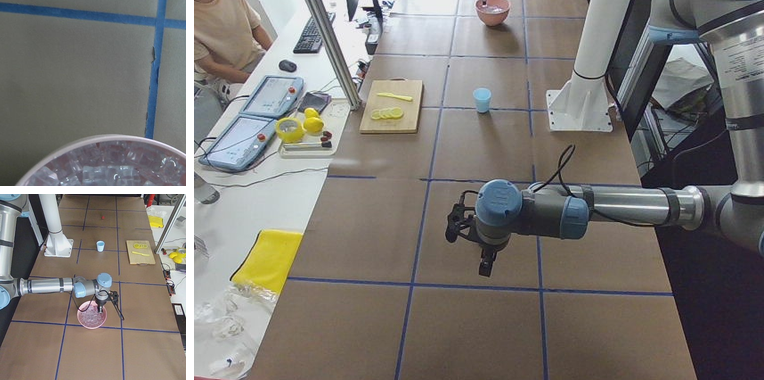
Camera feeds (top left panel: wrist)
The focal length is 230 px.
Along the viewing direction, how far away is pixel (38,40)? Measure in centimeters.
25.8 centimeters
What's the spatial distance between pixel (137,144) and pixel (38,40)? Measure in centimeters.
15.6 centimeters
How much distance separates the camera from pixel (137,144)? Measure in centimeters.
21.5 centimeters
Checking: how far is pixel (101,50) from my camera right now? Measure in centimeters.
26.8 centimeters
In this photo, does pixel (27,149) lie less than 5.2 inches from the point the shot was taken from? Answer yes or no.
no
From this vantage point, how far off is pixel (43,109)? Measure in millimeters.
263 millimeters
